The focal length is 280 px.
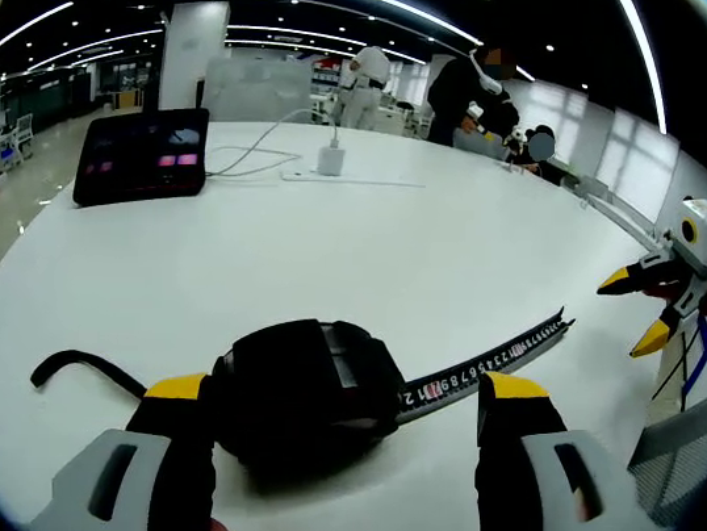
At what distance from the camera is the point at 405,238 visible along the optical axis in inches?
14.04

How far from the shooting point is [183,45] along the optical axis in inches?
94.78

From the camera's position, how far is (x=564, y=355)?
8.80 inches

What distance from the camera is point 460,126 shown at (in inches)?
49.26

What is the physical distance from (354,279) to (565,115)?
6.154m

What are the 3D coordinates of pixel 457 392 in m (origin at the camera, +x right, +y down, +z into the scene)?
(0.074, 0.092, 0.175)

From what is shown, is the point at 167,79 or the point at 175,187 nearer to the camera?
the point at 175,187

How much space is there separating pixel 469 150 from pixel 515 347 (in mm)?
1387

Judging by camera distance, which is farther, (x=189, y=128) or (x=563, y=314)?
(x=189, y=128)

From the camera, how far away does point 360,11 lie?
3408mm

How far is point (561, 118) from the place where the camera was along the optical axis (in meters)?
3.785

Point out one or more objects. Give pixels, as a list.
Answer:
- blade (481,368)

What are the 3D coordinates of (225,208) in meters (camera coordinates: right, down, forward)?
(-0.169, -0.073, 0.333)

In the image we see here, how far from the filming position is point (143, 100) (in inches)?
117.14

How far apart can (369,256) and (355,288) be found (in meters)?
0.059

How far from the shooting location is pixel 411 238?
36.0 centimetres

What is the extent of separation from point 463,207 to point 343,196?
249mm

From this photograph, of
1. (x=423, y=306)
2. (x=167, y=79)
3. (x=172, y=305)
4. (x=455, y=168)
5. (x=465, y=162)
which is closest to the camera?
(x=172, y=305)
